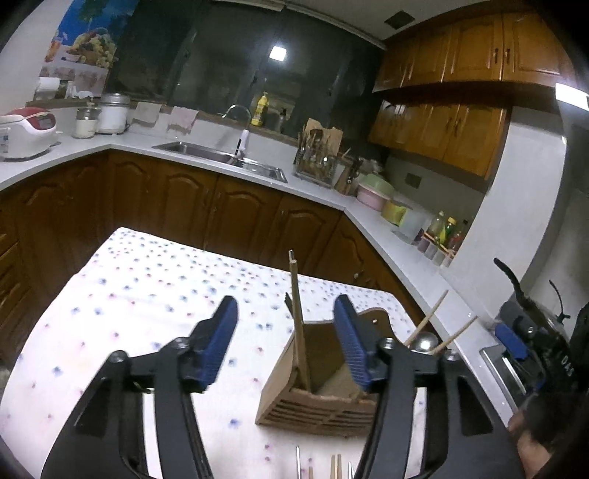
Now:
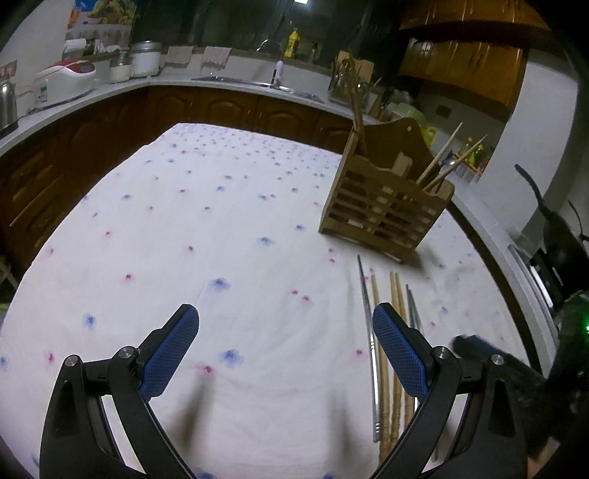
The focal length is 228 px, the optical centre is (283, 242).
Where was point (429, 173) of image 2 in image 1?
hidden
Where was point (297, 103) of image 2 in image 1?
[258, 183]
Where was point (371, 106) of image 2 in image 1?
[337, 178]
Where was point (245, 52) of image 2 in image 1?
[212, 117]
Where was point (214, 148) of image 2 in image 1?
[146, 287]
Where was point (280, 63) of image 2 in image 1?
[245, 132]
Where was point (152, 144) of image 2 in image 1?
[82, 274]
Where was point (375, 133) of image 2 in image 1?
[326, 334]
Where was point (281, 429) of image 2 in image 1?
out of view
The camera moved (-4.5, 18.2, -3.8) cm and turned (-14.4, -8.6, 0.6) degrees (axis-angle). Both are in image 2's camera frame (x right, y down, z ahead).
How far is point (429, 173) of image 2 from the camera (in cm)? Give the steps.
Match in image 1: hidden, so can't triangulate
Depth ≈ 26.1 cm
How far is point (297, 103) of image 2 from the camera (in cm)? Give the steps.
Match in image 1: (258, 183)
Lens distortion: too large to triangulate
Depth ≈ 108.9 cm
